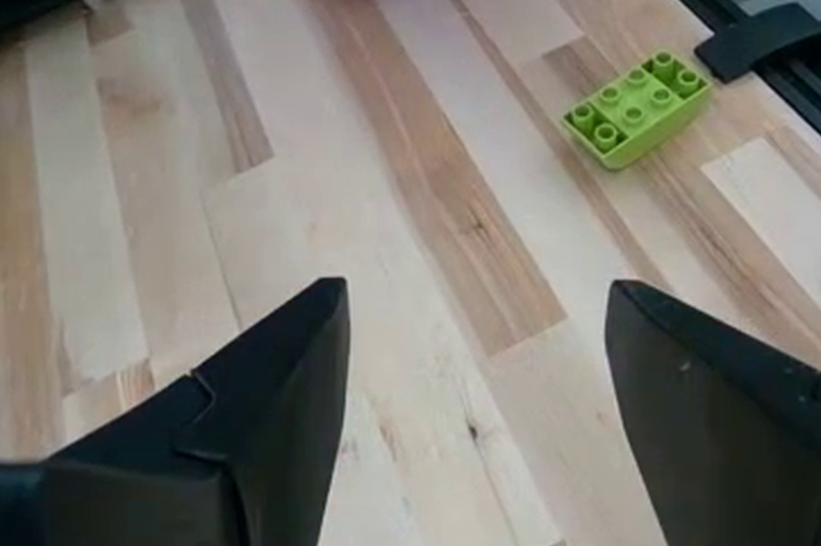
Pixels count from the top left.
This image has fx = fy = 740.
TCP approach distance the smaller square green brick at pixel column 628, row 117:
23.1 centimetres.
side shift to align with the smaller square green brick at pixel column 628, row 117:
8.5 centimetres to the right.
